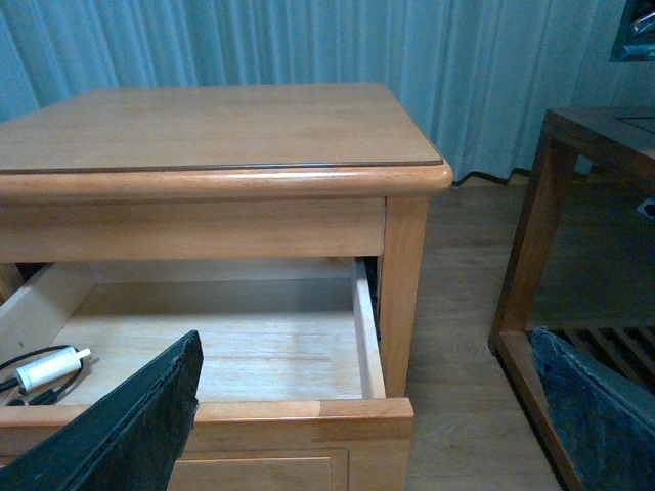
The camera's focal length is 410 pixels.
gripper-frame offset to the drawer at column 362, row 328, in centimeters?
You'd move 2.2 centimeters right, 17.0 centimeters down and 20.1 centimeters forward.
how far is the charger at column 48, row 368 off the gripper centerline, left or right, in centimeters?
It comes to 26.4 centimeters left.
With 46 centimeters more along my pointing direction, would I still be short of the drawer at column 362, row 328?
no
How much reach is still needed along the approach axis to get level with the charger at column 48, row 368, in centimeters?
Estimated 18.9 centimeters.
